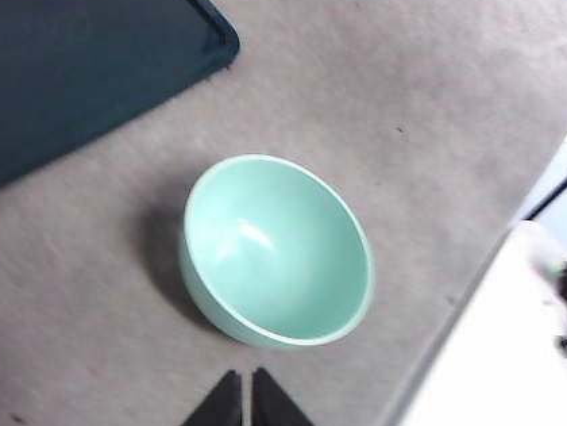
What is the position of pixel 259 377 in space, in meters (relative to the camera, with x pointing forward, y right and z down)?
(0.117, -0.005, 0.032)

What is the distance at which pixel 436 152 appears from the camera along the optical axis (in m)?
0.56

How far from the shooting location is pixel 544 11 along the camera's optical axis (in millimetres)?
828

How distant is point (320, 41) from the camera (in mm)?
563

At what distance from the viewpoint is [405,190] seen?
519mm

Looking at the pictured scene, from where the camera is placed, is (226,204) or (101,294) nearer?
(101,294)

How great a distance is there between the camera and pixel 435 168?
553mm

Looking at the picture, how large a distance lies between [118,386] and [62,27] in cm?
24.8

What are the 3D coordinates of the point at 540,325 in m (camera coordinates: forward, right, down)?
(0.515, 0.210, 0.092)

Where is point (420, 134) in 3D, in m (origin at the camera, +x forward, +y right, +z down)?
(0.567, 0.123, -0.071)

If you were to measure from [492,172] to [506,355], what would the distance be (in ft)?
0.61

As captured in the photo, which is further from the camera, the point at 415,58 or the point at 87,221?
the point at 415,58

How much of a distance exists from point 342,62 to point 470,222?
0.18 m

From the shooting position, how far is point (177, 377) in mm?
341

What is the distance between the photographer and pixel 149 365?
33.6 centimetres

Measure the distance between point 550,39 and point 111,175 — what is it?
24.76 inches

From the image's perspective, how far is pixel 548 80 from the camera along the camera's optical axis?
2.429ft

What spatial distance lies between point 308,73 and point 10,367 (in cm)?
34.3

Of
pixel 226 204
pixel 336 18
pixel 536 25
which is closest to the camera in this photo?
pixel 226 204

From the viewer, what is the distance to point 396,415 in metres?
0.40

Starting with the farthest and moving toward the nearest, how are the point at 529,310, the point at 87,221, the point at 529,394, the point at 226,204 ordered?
1. the point at 529,310
2. the point at 529,394
3. the point at 226,204
4. the point at 87,221

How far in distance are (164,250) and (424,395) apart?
0.668 ft

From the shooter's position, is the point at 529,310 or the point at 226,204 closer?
the point at 226,204
